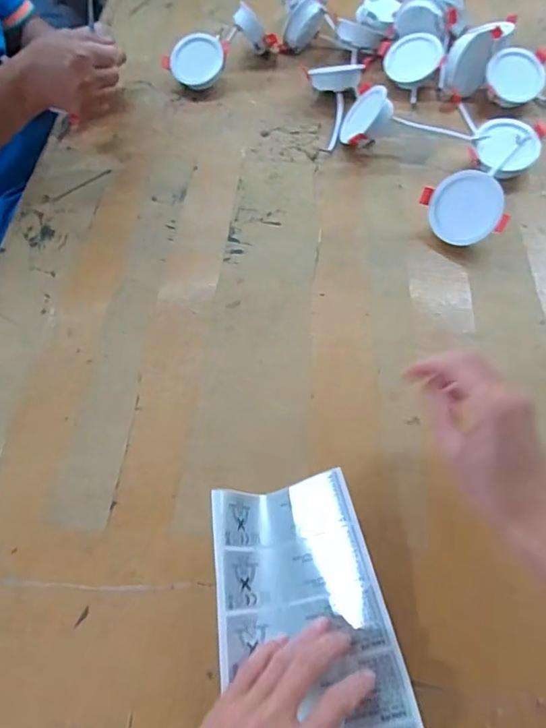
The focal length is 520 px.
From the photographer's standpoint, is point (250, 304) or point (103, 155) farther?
point (103, 155)

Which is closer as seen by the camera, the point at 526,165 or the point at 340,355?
the point at 340,355

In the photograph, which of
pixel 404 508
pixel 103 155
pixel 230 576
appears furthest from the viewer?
pixel 103 155

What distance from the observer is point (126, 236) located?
594mm

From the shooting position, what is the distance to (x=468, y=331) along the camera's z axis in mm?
505

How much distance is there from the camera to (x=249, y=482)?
1.446 ft

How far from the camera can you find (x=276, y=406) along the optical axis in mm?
478

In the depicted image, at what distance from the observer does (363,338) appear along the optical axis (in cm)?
51.0

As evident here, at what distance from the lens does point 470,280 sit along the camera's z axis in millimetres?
534

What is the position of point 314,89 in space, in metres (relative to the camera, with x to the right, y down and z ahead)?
(0.055, -0.367, 0.700)

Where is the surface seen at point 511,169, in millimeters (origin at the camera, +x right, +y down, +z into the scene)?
(266, -217, 585)

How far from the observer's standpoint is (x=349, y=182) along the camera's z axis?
0.63 metres

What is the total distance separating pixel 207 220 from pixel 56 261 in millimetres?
175

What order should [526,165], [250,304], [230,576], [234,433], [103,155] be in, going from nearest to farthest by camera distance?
[230,576], [234,433], [250,304], [526,165], [103,155]

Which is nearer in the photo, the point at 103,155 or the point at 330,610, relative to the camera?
the point at 330,610

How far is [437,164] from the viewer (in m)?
0.63

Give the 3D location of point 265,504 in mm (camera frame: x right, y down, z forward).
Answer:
(-6, 113, 421)

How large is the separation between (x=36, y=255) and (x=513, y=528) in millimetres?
539

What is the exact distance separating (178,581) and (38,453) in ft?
0.57

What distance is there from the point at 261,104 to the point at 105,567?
60.4 centimetres

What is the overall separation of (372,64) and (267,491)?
60.4 centimetres

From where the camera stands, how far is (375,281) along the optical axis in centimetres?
53.8

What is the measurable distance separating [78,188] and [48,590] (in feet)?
1.50
